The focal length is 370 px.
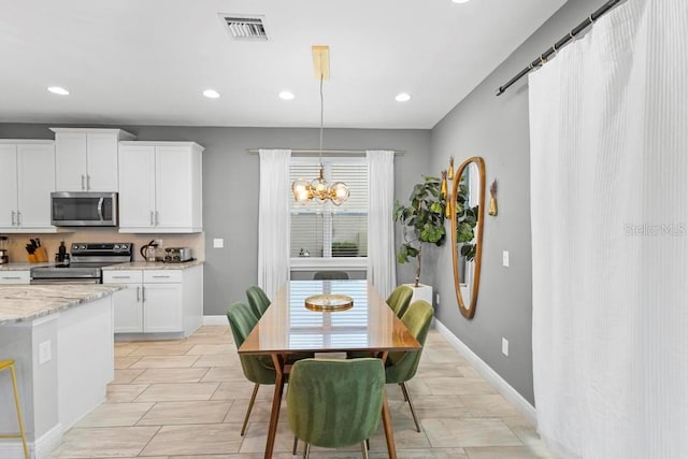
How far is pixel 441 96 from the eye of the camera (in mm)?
3871

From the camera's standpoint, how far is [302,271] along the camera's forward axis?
16.6 ft

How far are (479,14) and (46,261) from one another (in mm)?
5487

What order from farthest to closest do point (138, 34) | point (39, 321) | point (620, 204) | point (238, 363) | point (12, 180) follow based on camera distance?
point (12, 180)
point (238, 363)
point (138, 34)
point (39, 321)
point (620, 204)

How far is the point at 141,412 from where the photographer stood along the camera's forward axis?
2.72 metres

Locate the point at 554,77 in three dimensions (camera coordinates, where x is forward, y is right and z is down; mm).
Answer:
(2086, 1175, -847)

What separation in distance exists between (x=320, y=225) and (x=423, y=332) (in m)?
3.03

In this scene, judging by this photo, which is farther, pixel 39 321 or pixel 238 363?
pixel 238 363

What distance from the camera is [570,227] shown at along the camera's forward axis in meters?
1.96

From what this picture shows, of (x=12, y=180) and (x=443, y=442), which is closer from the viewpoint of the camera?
(x=443, y=442)

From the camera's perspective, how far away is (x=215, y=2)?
2.25 meters

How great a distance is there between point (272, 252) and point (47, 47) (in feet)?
9.78

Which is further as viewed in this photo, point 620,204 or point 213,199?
point 213,199

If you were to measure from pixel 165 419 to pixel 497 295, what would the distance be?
271cm

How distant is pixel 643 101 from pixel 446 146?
303 centimetres

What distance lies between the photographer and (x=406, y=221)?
5137mm

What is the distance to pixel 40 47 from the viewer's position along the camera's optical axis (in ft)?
9.21

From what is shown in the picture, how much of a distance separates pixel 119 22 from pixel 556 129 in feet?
9.17

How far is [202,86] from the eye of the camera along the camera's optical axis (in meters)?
3.59

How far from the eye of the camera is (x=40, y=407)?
7.18 ft

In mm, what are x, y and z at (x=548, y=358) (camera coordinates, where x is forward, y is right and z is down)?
(2145, 1177, 741)

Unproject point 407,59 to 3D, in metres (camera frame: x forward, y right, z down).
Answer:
(3.01, 0.52, -1.37)

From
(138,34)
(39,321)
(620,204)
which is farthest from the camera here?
(138,34)
